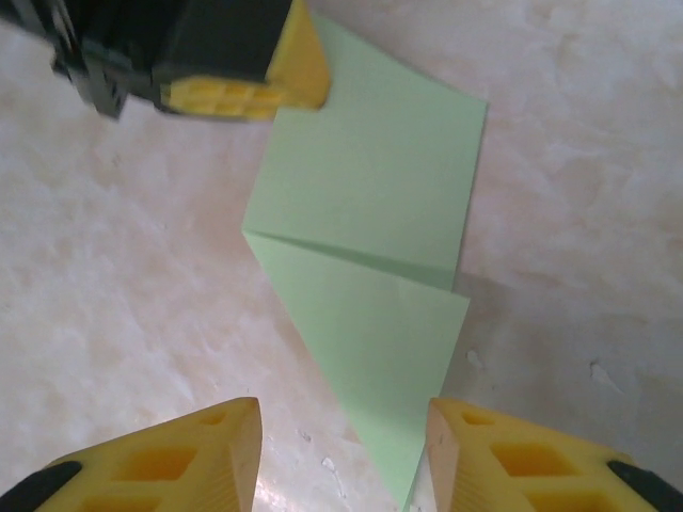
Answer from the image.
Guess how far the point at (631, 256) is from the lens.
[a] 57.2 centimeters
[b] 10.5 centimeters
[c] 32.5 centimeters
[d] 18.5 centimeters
[d] 18.5 centimeters
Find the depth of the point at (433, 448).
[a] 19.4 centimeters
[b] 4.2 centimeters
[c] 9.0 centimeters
[c] 9.0 centimeters
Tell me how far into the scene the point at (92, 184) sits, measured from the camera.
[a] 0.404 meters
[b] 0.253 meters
[b] 0.253 meters
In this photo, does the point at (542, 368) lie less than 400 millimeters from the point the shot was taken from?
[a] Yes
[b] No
[a] Yes
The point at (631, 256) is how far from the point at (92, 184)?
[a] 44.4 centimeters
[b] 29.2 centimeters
[b] 29.2 centimeters
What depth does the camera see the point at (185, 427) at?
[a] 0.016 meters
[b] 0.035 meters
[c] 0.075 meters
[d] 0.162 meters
[c] 0.075 meters
